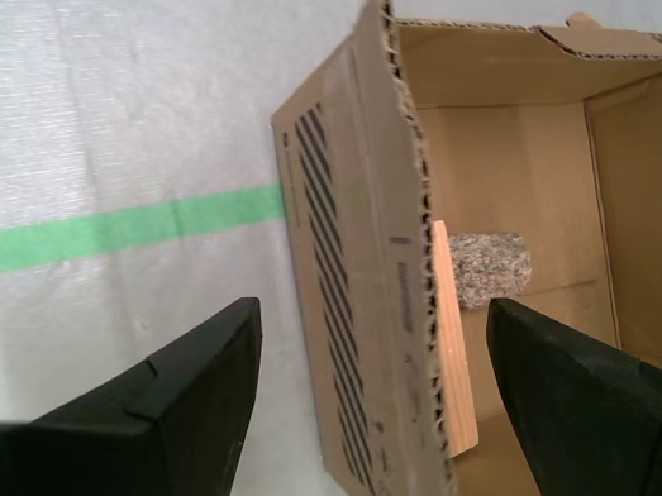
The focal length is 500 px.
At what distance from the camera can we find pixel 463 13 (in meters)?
0.325

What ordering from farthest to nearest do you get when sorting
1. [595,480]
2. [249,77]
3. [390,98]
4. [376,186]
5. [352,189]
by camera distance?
[249,77]
[352,189]
[376,186]
[390,98]
[595,480]

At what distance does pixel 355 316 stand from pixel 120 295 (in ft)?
0.389

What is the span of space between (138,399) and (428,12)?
315 millimetres

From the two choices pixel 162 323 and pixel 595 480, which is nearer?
pixel 595 480

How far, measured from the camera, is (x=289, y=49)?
27.9 centimetres

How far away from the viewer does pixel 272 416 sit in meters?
0.267

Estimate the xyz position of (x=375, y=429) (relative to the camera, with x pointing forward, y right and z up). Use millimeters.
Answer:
(199, 18, -72)

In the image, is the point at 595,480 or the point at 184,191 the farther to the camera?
the point at 184,191

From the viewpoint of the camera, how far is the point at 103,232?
239mm

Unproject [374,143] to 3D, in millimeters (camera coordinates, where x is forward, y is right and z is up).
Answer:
(137, 12, 29)

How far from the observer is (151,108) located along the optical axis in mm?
250

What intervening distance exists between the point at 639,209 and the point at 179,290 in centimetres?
29.5

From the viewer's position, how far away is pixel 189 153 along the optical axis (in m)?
0.256

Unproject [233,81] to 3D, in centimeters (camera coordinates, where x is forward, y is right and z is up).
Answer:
(26.6, -5.2, 9.0)

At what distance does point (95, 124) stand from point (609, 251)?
341 millimetres

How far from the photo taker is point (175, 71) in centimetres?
25.5

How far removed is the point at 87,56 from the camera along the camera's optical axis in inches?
9.42

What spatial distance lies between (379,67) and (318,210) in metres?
0.118

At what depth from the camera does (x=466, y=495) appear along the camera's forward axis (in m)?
0.234

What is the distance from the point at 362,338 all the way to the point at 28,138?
0.586 ft

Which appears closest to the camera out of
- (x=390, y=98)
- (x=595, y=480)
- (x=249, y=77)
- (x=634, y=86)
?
(x=595, y=480)

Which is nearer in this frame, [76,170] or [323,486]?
[76,170]
